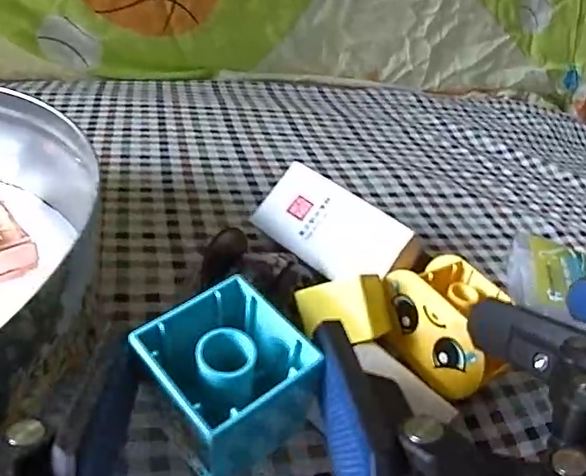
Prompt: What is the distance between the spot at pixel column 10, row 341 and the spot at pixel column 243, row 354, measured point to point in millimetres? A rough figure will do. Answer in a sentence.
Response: As the crow flies, the spot at pixel column 10, row 341 to the spot at pixel column 243, row 354 is 54 millimeters.

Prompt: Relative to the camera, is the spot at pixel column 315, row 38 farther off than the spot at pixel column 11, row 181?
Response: yep

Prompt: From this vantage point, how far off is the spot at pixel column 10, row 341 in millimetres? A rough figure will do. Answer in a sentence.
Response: The spot at pixel column 10, row 341 has a depth from the camera of 102 millimeters.

